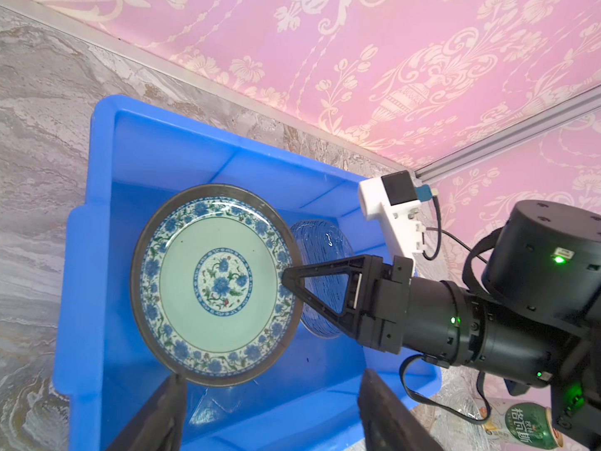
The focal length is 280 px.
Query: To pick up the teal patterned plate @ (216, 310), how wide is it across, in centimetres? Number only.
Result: 13.0
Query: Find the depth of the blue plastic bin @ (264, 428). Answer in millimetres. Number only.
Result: 242
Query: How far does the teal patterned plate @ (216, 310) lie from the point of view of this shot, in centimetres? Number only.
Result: 23.3
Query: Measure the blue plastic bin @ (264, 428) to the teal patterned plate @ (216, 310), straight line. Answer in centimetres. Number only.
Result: 10.6
